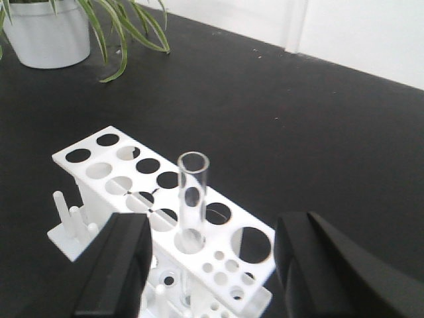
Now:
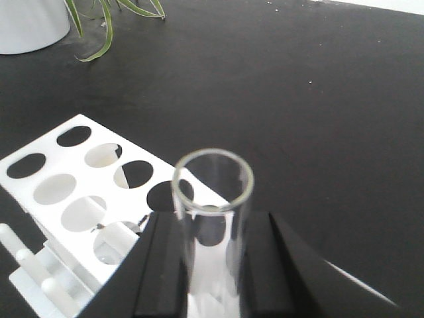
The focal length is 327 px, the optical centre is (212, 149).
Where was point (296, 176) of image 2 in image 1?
[255, 185]
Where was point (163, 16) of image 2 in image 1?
[168, 51]
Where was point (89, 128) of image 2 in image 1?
[117, 136]
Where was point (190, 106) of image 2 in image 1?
[184, 127]
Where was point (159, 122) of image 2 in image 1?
[159, 137]
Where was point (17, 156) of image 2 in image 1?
[71, 149]
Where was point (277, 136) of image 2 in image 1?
[246, 156]
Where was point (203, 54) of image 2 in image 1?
[197, 87]
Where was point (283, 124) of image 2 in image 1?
[252, 148]
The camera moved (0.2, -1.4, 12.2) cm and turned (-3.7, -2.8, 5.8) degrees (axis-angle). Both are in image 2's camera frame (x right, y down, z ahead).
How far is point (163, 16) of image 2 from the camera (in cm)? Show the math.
Match in image 1: (168, 51)
Lens distortion: small
With the camera's turn undone = (168, 51) rotated by (3.7, 2.8, -5.8) degrees = (173, 32)
Disparity in y = 32 − 16 = 16 px
Pixels from centre = 32 − 149 = -117 px
Depth = (focal length × move down − pixels from centre × move ahead) ÷ disparity = (327 × (-1.4) − (-117) × 12.2) ÷ 16 = (-457.8 − (-1427.4)) ÷ 16 = 969.6 ÷ 16 = 60.6 cm
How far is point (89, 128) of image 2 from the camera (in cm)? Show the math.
Match in image 1: (117, 136)
Lens distortion: small
With the camera's turn undone = (117, 136) rotated by (3.7, 2.8, -5.8) degrees = (132, 124)
Disparity in x = 132 − 89 = 43 px
Pixels from centre = 132 − 212 = -80 px
Depth = (focal length × move right − pixels from centre × move ahead) ÷ disparity = (327 × 0.2 − (-80) × 12.2) ÷ 43 = (65.4 − (-976)) ÷ 43 = 1041.4 ÷ 43 = 24.2 cm
